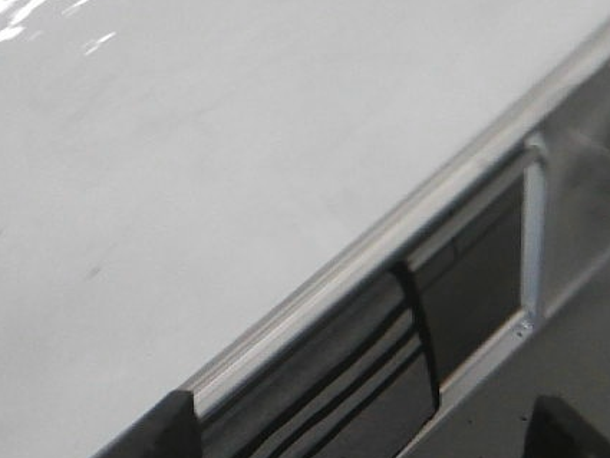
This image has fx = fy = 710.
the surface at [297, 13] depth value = 31.6 centimeters
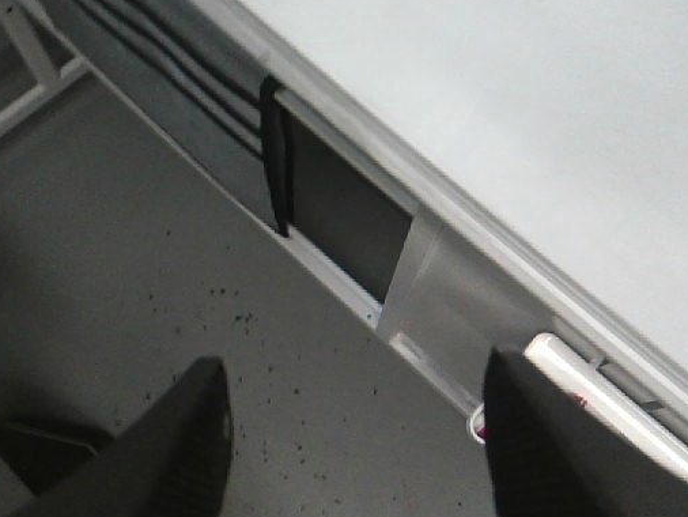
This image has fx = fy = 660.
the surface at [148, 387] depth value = 108.7 centimeters
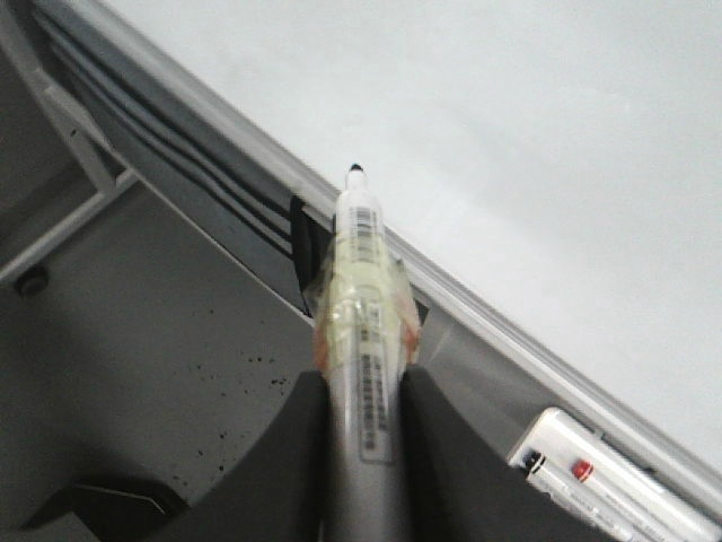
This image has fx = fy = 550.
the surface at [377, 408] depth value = 9.7 centimeters
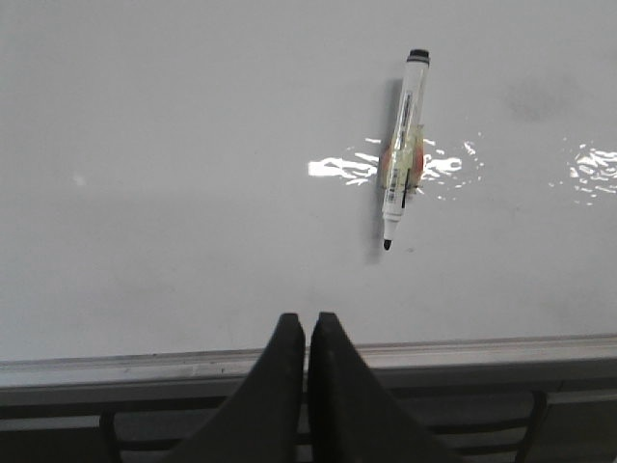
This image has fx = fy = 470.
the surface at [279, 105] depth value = 33.2 centimeters
